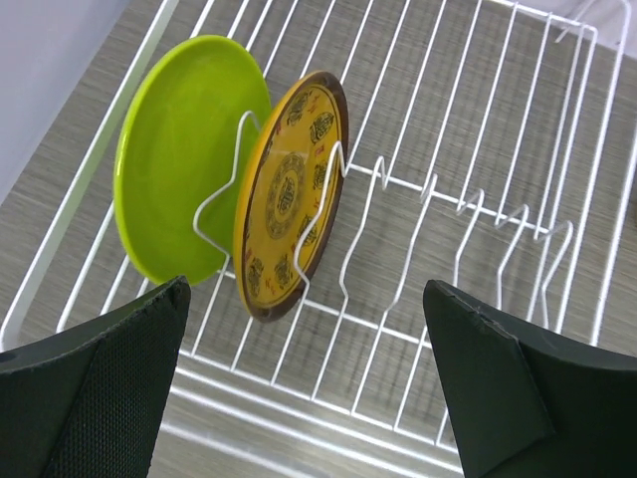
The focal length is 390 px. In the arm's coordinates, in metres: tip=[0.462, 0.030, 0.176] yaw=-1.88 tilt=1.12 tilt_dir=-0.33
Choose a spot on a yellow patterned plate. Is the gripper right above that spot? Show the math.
Yellow patterned plate: at (290, 190)
Going straight down, the gripper lands at: (304, 312)
Error right in the image ≈ -0.010 m
Error up in the image ≈ 0.071 m
Image right, in the arm's axes = (cos(yaw), sin(yaw)) = (cos(-1.88), sin(-1.88)) = (-0.304, -0.953)
Image up, in the arm's axes = (-sin(yaw), cos(yaw)) = (0.953, -0.304)
Move = error right * image right + error up * image up = -0.010 * (-0.304, -0.953) + 0.071 * (0.953, -0.304) = (0.071, -0.012) m
New position = tip + move = (0.462, 0.030) + (0.071, -0.012) = (0.533, 0.018) m
Distance to move = sqrt(0.071^2 + (-0.012)^2) = 0.072 m
Lined up (within 0.02 m)? 0.072 >= 0.02, so no
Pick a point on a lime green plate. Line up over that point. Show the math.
Lime green plate: at (180, 149)
Going straight down, the gripper lands at: (304, 312)
Error right in the image ≈ -0.068 m
Error up in the image ≈ 0.078 m
Image right, in the arm's axes = (cos(yaw), sin(yaw)) = (cos(-1.88), sin(-1.88)) = (-0.304, -0.953)
Image up, in the arm's axes = (-sin(yaw), cos(yaw)) = (0.953, -0.304)
Move = error right * image right + error up * image up = -0.068 * (-0.304, -0.953) + 0.078 * (0.953, -0.304) = (0.095, 0.041) m
New position = tip + move = (0.462, 0.030) + (0.095, 0.041) = (0.557, 0.071) m
Distance to move = sqrt(0.095^2 + 0.041^2) = 0.103 m
Lined up already (within 0.02 m)? 0.103 >= 0.02, so no
